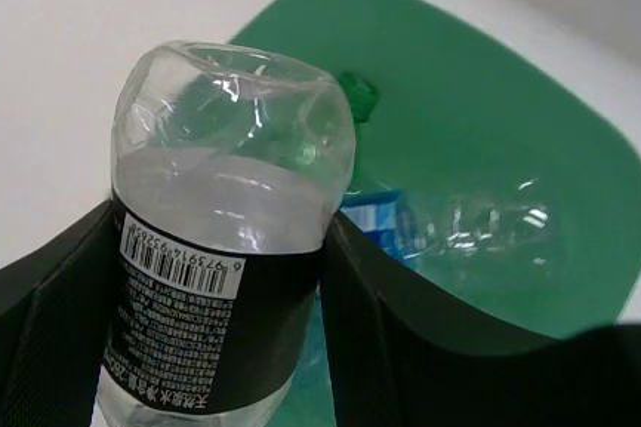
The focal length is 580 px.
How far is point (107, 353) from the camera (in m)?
0.132
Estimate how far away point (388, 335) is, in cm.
7.5
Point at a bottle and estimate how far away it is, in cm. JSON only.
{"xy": [236, 140], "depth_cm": 12.7}
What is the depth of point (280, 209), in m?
0.122
